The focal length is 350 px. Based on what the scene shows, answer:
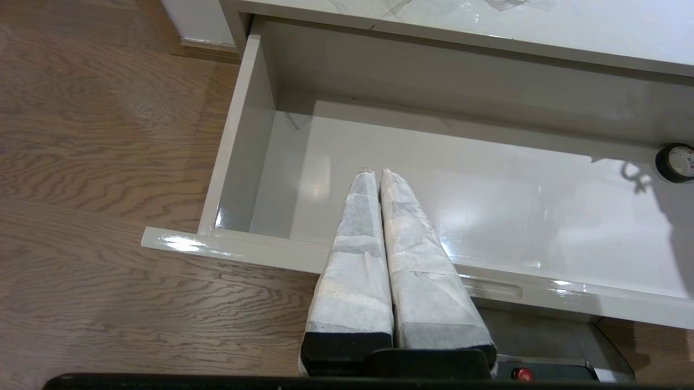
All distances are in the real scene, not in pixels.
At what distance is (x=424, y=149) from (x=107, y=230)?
82.2 centimetres

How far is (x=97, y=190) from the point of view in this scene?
930mm

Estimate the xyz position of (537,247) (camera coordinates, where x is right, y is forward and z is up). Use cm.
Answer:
(28.8, 52.9, -7.0)

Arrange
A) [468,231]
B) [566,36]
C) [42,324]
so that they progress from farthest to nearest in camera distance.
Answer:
[42,324], [468,231], [566,36]

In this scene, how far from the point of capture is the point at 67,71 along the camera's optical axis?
1.03 meters

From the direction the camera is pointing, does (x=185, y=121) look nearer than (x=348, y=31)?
No

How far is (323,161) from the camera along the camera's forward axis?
1.826 feet

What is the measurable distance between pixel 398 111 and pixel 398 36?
0.579 feet

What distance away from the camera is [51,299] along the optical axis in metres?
0.85

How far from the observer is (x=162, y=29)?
3.214 ft

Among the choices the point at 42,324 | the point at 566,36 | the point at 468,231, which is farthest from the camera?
the point at 42,324

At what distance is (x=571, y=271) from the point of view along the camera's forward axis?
522 millimetres

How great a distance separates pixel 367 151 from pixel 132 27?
0.97m

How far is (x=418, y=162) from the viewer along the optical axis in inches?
22.05

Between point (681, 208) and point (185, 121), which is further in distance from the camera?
point (185, 121)

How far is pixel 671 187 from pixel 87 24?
1.51 metres

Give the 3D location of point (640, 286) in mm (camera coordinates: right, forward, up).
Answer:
(436, 517, -126)

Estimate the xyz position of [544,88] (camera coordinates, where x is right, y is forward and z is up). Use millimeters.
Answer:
(260, 459, 149)

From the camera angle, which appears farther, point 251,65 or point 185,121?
point 185,121

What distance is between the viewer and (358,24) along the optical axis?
1.285 ft

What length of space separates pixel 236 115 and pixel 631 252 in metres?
0.60

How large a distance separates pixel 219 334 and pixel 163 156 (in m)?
0.50

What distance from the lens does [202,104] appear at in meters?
1.01
